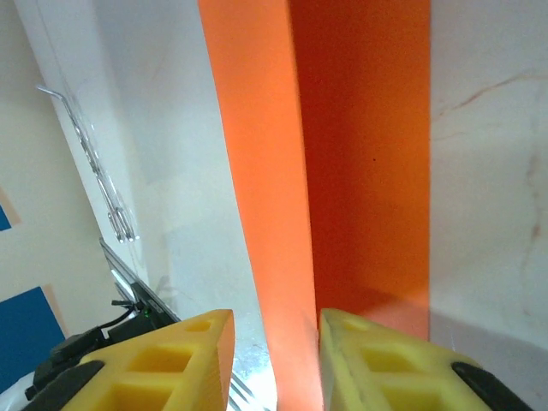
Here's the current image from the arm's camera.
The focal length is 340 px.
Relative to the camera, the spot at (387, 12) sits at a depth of 84 mm.
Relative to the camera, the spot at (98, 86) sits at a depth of 316 mm.
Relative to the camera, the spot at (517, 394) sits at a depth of 95 mm.
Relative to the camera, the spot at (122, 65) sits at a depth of 248 mm.
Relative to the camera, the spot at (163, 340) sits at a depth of 72 mm.
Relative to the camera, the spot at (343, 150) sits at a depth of 104 mm.
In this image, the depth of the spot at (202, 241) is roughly 246 mm.
